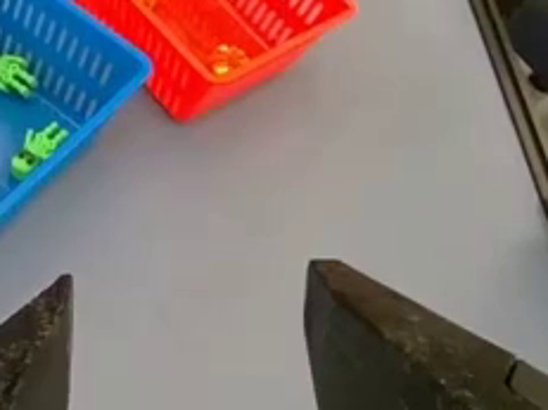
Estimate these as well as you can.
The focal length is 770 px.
In this image, the depth of the spot at column 449, row 387 is roughly 7.4 cm.
The depth of the spot at column 141, row 60 is 34.5 cm.
Of the two, the spot at column 546, row 91 and the spot at column 112, row 181, the one nearest the camera is the spot at column 112, row 181.
The estimated depth of the spot at column 468, row 337 from the camera is 8.5 cm.
The estimated depth of the spot at column 174, row 378 from the camera is 33.9 cm.
The range from the camera to the spot at column 136, row 67 is 34.7 cm.
